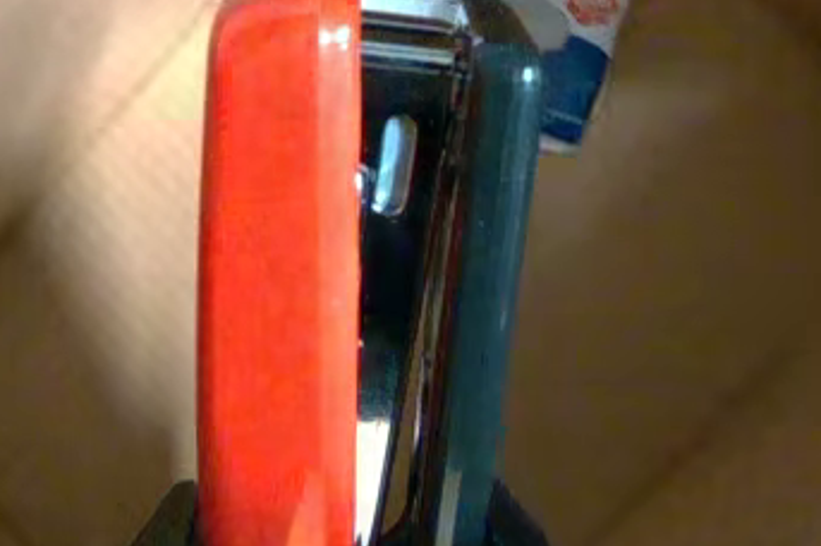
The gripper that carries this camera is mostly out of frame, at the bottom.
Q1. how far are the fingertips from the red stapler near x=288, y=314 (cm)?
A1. 4.5 centimetres

